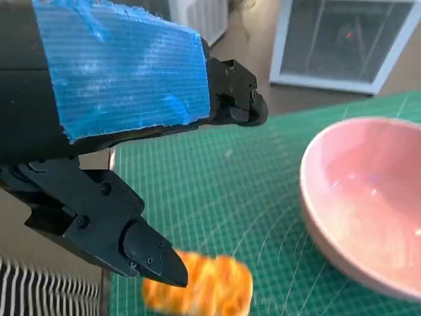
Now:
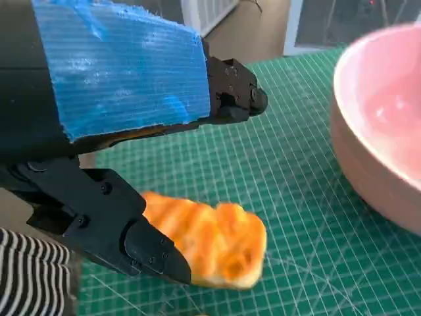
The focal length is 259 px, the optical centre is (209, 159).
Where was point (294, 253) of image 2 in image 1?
[274, 293]
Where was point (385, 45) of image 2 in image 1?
[340, 131]
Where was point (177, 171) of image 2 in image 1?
[181, 223]
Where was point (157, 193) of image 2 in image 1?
hidden
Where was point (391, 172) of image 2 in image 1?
[335, 246]
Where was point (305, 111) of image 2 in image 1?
[284, 169]
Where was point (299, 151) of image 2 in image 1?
[278, 207]
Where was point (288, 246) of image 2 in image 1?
[270, 288]
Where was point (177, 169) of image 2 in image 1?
[181, 221]
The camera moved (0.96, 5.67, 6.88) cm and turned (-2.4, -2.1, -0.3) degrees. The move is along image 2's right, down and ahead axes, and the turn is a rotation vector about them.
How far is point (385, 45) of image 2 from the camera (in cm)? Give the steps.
Same point in image 1: (340, 131)
Lens distortion: small
Corrected for the turn = (340, 131) rotated by (2.4, 2.1, 0.3) degrees = (353, 120)
Parallax in y = 120 - 45 = 75 px
Pixels from centre = 120 - 159 = -39 px
Depth = (focal length * move down - pixels from centre * move ahead) / parallax = (259 * 5.67 - (-39) * 6.88) / 75 = (1468.53 - (-268.32)) / 75 = 1736.85 / 75 = 23.2 cm
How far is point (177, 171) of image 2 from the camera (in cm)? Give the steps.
Same point in image 1: (181, 223)
Lens distortion: small
Corrected for the turn = (181, 223) rotated by (2.4, 2.1, 0.3) degrees = (190, 211)
Parallax in y = 211 - 171 = 40 px
Pixels from centre = 211 - 159 = 52 px
Depth = (focal length * move down - pixels from centre * move ahead) / parallax = (259 * 5.67 - 52 * 6.88) / 40 = (1468.53 - 357.76) / 40 = 1110.77 / 40 = 27.8 cm
